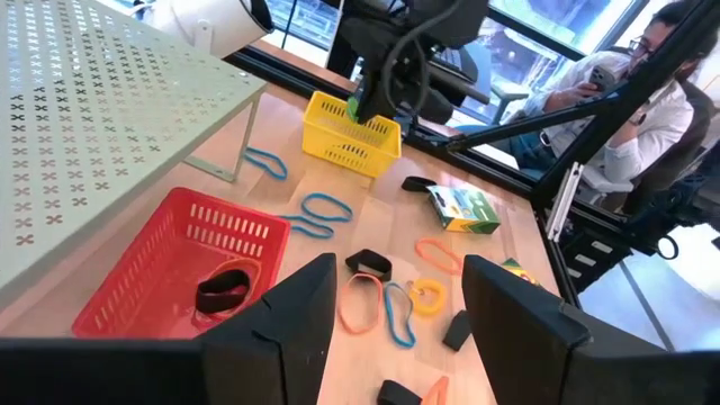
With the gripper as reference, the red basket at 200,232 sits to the left.
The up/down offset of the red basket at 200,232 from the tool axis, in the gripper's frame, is 91 mm down.
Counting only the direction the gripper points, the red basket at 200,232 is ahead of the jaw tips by 232 mm.
